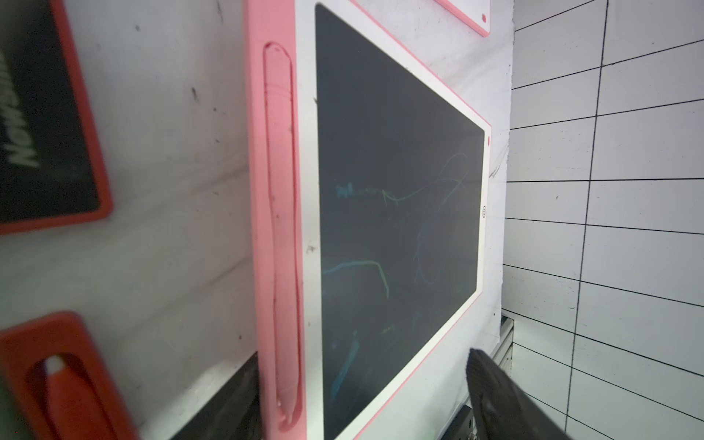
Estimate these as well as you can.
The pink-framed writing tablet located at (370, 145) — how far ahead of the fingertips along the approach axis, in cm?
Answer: ~4.9 cm
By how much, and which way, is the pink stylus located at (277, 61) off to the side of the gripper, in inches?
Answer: 1.0 in left
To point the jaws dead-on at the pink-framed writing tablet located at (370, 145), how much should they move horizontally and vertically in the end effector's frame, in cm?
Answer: 0.3 cm right and 6.7 cm up
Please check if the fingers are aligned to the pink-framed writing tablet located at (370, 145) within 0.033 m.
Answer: no
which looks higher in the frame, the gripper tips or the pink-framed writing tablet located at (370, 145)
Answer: the pink-framed writing tablet located at (370, 145)
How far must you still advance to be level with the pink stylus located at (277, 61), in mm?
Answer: ~20 mm
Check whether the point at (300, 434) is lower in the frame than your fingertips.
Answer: yes
